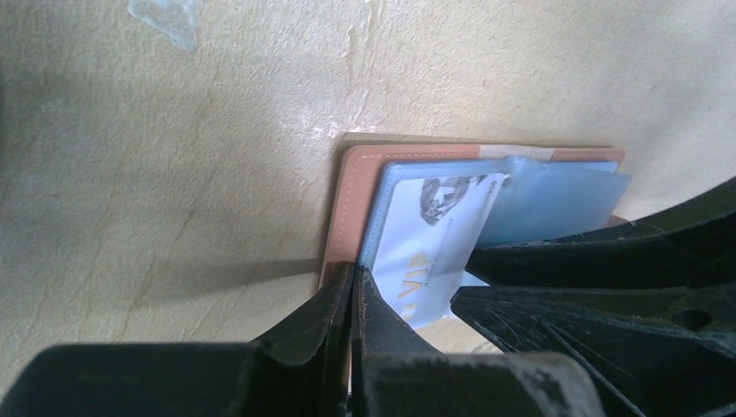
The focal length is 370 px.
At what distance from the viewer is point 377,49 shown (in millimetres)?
111

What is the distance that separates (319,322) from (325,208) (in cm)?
5.5

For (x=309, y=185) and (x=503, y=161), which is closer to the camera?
(x=309, y=185)

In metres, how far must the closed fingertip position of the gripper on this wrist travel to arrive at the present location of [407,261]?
0.025

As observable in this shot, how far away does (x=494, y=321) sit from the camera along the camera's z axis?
0.495ft

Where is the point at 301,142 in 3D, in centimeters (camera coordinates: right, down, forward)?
(-2.3, -2.2, 11.7)

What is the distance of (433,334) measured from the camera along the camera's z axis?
221 millimetres

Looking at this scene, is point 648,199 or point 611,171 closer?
point 611,171

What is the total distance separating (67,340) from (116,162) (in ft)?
0.219

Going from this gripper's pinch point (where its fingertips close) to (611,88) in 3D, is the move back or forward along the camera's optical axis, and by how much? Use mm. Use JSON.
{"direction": "forward", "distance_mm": 20}

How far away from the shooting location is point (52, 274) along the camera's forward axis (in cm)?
10.6

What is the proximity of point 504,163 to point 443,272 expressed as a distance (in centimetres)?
5.6

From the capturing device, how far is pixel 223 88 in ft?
0.324

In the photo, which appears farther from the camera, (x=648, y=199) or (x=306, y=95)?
(x=648, y=199)

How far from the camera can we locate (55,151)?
9.0cm

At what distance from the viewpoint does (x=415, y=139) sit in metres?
0.136

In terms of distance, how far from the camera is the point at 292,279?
0.147m

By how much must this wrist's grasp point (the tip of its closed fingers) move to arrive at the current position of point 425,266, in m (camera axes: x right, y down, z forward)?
(0.031, 0.000, 0.018)

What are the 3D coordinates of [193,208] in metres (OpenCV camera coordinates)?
(-0.055, -0.001, 0.114)

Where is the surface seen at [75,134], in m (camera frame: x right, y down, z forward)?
(-0.073, -0.019, 0.090)

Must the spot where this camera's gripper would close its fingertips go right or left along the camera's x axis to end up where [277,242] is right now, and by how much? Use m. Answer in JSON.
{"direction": "left", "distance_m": 0.027}

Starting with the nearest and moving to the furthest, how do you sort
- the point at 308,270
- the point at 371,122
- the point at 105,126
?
the point at 105,126 < the point at 371,122 < the point at 308,270

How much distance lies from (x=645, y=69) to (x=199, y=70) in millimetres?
189

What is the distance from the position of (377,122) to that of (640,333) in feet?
0.360

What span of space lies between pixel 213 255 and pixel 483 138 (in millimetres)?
111

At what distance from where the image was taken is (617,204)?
0.758ft

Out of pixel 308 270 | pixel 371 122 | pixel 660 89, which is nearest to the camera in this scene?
pixel 371 122
